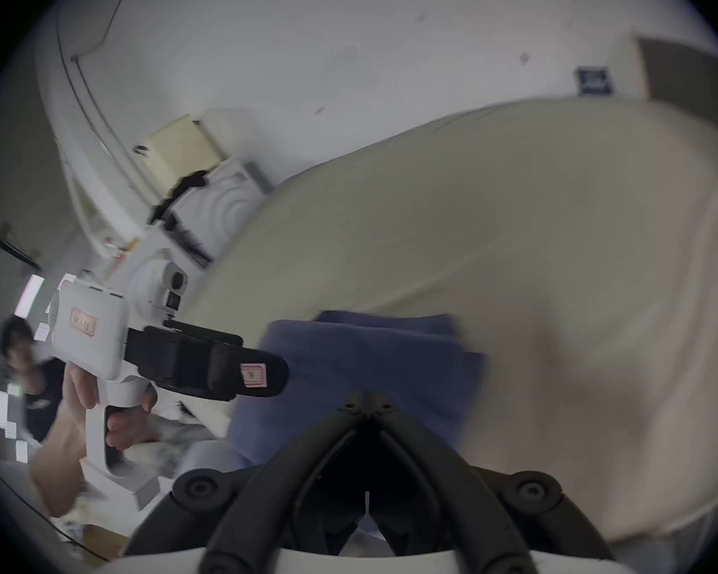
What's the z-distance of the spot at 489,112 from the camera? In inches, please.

about 24.6in

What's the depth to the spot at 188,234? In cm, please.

about 100.9cm

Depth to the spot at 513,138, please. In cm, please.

about 39.5cm

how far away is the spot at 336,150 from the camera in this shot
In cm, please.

about 114.7cm

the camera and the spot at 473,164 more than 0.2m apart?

yes

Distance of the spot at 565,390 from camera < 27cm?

yes

